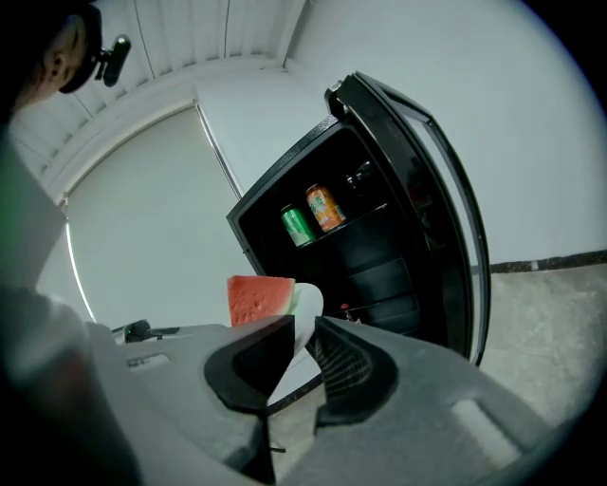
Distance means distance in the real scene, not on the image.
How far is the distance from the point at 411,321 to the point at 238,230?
72.1 centimetres

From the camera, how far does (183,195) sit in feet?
2.565

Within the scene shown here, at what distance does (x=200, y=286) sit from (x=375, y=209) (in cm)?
99.6

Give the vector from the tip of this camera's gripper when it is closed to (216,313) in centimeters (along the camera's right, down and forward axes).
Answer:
(-55.1, 39.8, 67.0)

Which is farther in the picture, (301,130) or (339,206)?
(301,130)

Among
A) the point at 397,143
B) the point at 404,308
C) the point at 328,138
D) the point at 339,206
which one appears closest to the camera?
the point at 397,143

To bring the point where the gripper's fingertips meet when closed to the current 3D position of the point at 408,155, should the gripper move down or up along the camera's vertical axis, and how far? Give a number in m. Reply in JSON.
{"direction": "up", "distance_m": 0.152}

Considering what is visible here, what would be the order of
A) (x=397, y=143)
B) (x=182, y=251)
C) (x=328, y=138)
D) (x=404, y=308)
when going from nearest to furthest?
(x=397, y=143), (x=328, y=138), (x=404, y=308), (x=182, y=251)

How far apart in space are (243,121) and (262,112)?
0.181m

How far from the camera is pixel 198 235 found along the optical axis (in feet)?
2.612

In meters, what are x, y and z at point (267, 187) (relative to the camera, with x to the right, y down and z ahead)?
(-0.073, -0.111, 0.273)

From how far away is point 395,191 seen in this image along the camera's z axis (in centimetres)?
17.7

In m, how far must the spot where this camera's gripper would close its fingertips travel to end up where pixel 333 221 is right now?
0.244

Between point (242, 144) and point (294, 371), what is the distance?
1.427 metres

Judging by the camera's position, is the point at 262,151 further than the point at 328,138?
Yes

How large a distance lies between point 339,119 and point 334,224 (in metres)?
0.206

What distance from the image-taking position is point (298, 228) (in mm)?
367

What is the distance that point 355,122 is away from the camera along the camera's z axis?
0.161 m

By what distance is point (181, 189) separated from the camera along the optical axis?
2.557ft

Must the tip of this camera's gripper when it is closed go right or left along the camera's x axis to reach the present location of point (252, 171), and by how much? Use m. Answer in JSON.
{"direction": "left", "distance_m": 0.295}

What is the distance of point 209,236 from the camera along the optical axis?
0.819 metres

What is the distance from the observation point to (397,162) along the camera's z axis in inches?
5.47

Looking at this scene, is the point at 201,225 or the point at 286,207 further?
the point at 201,225

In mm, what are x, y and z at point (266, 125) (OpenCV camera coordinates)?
(-266, -833, 837)

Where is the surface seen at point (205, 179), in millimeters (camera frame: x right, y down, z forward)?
(-697, -444, 845)

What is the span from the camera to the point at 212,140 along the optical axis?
888 mm

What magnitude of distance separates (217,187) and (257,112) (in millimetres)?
647
